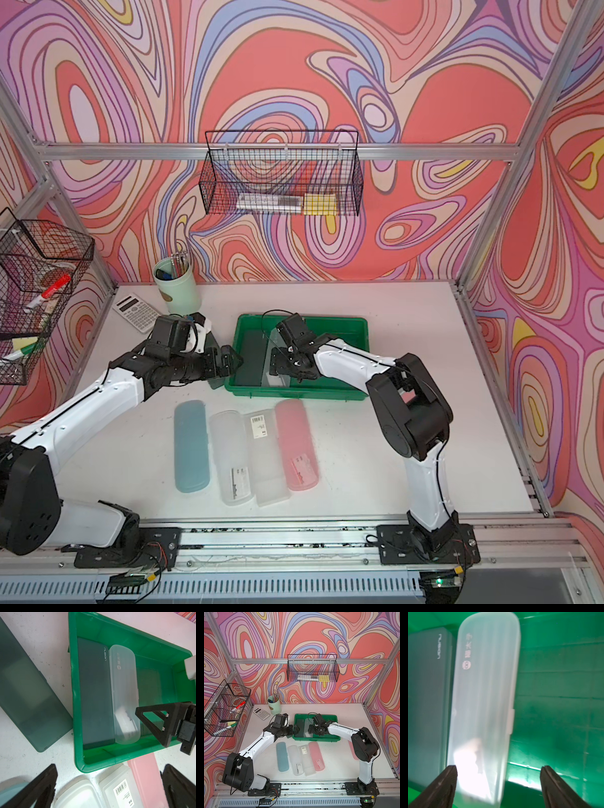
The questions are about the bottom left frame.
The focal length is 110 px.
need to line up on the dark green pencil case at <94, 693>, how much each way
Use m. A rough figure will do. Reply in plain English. That's 0.03 meters left and 0.02 meters up.
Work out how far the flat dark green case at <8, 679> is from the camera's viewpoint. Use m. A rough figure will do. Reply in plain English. About 0.16 meters.
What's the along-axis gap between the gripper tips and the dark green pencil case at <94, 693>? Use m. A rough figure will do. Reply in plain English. 0.14 meters ahead.
